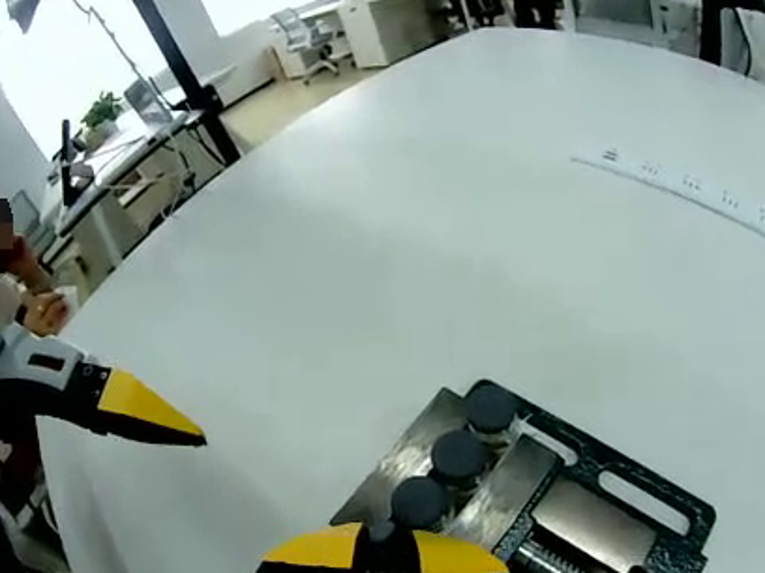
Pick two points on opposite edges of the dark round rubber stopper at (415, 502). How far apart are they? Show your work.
Real size: about 2.0 cm
Endpoints: (390, 502), (449, 502)
Size in pixels = 449 - 390 = 59 px
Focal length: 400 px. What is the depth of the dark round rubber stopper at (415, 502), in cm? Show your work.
Distance = focal length * real size / size in pixels = 400 * 2.0 / 59 = 13.6 cm
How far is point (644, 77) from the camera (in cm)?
41.9
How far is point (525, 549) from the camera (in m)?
0.13
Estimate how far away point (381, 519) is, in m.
0.15
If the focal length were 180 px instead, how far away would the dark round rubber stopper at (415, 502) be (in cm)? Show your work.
Distance = focal length * real size / size in pixels = 180 * 2.0 / 59 = 6.1 cm
